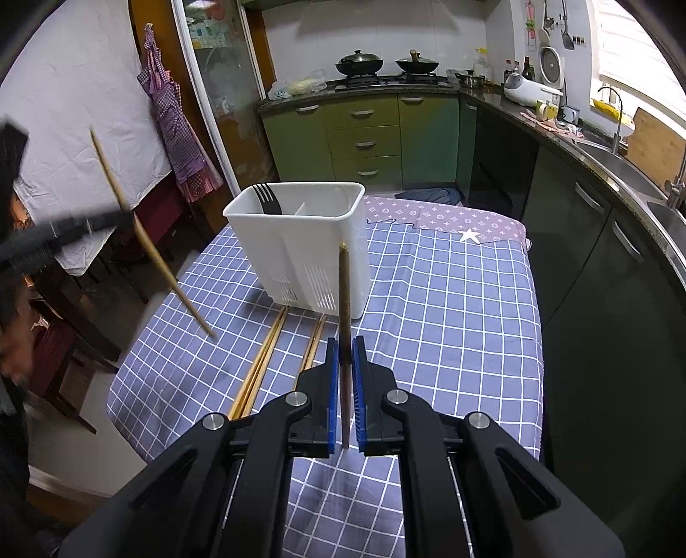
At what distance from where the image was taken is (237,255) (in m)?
0.467

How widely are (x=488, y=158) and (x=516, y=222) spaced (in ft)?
3.128

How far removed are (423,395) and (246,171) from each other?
1.494 metres

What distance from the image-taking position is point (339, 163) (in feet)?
5.571

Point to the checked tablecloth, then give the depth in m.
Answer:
[451, 301], 0.329 m

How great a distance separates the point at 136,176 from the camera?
857mm

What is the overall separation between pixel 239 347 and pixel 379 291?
0.674 feet

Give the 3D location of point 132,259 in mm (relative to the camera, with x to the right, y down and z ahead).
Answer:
(-1210, -137, 1183)

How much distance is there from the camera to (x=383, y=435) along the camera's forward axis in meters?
0.069

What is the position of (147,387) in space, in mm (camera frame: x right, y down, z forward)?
(-293, 158, 298)

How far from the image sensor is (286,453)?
0.062m

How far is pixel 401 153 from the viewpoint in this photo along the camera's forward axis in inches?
63.11

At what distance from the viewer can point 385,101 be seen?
132.7 cm

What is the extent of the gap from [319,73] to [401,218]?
172.0cm

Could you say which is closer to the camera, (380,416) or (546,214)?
(380,416)

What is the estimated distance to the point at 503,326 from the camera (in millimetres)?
288

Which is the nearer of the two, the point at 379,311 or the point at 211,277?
the point at 379,311

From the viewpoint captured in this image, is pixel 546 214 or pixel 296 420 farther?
pixel 546 214
